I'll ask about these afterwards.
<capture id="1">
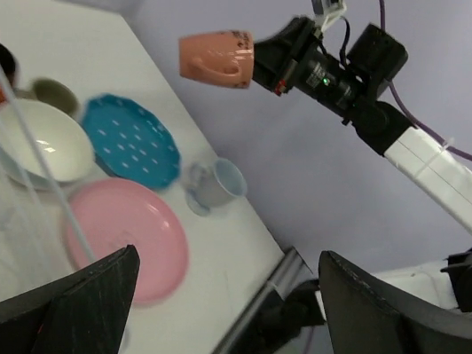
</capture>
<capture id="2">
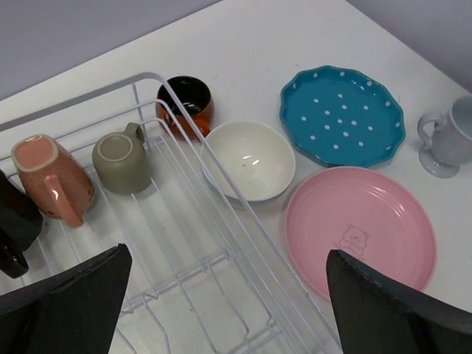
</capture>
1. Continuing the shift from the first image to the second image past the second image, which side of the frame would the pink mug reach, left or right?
Left
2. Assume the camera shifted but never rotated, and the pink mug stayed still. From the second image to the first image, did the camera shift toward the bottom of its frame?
Yes
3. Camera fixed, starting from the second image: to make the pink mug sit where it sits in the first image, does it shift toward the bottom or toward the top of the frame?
Toward the top
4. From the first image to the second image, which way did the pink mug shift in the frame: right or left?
Left
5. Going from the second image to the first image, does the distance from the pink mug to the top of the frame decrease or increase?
Decrease
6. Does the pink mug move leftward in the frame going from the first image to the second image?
Yes
